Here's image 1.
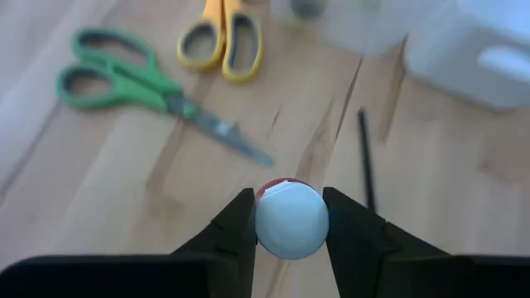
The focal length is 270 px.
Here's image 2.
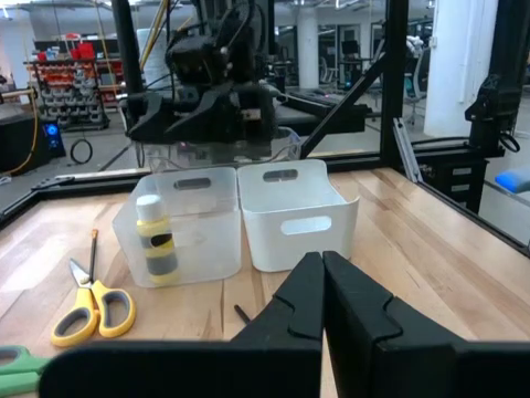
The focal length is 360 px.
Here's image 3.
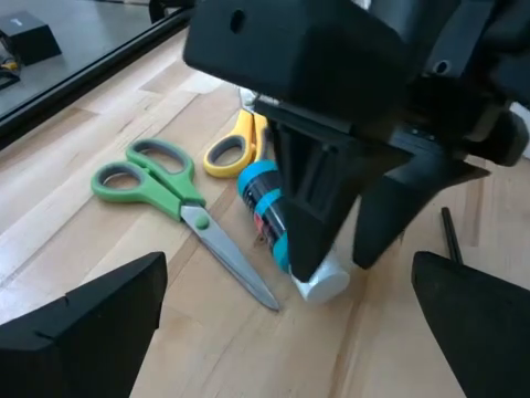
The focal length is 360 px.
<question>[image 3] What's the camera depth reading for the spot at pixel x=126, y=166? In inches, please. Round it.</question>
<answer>12 inches</answer>
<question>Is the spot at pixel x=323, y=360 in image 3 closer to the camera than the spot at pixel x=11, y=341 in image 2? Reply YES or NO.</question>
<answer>YES</answer>
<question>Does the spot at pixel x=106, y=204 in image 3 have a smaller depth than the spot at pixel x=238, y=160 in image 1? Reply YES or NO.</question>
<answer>NO</answer>
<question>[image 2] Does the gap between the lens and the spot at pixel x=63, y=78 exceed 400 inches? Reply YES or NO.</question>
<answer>NO</answer>
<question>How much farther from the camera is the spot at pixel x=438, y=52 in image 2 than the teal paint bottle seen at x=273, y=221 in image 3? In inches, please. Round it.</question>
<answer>147 inches</answer>
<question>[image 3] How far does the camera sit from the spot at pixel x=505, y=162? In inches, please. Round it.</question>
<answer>7 inches</answer>
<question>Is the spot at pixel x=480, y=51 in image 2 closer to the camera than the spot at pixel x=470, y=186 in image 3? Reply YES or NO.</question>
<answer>NO</answer>
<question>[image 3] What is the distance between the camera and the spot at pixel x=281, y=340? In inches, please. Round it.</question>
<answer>8 inches</answer>
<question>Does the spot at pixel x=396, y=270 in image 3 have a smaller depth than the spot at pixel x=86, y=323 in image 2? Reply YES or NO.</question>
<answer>YES</answer>
